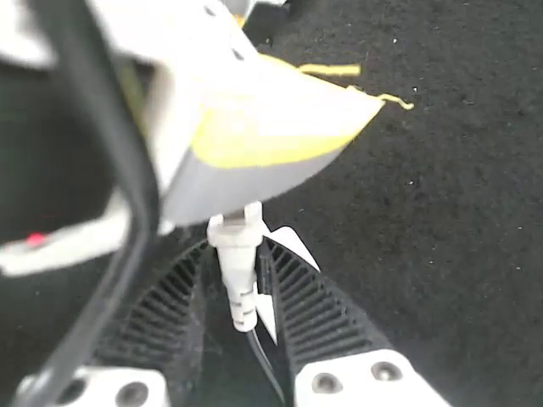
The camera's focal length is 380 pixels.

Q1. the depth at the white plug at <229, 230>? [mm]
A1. 109 mm

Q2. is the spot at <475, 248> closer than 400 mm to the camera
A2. yes

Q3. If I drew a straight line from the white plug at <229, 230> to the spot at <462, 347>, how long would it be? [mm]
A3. 129 mm

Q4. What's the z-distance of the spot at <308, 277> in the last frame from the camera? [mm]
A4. 105 mm

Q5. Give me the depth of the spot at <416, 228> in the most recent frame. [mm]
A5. 178 mm

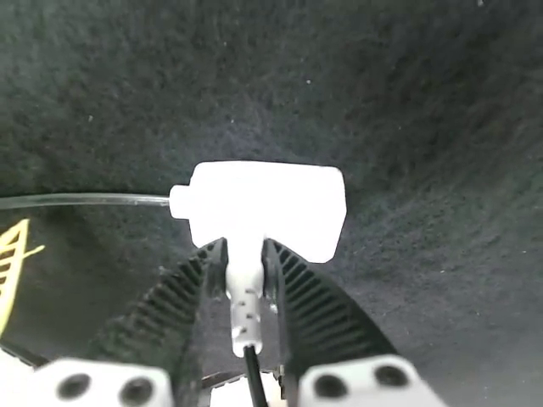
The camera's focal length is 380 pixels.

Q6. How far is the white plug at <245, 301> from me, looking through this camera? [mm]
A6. 122 mm

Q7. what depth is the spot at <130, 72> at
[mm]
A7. 101 mm

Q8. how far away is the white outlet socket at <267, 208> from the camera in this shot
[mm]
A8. 127 mm

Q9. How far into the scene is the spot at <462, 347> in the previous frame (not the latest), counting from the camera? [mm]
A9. 172 mm

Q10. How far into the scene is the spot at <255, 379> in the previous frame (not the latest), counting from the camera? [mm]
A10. 163 mm

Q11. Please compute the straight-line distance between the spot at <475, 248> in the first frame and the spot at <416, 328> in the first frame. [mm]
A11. 46 mm

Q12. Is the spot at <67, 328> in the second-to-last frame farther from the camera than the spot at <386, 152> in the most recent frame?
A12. yes

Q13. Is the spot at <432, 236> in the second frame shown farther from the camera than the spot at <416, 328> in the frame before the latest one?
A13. no

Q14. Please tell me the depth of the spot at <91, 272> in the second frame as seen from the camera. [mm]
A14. 169 mm

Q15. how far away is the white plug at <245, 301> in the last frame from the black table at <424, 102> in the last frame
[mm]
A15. 79 mm

